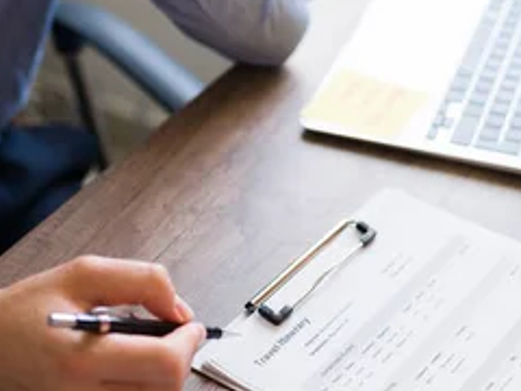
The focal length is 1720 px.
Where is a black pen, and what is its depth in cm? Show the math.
Location: (124, 324)
Edges: (46, 320), (237, 333)
Span in pixels = √((237 − 46)² + (333 − 320)²) = 191 px
Actual span ≈ 9.7 cm
Distance = focal length × actual span ÷ span in pixels = 1720 × 9.7 ÷ 191 = 87.4 cm
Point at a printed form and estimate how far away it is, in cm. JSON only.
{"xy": [504, 383], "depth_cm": 90.1}
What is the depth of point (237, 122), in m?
1.083
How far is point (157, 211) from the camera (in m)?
1.009
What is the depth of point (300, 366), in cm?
90.8
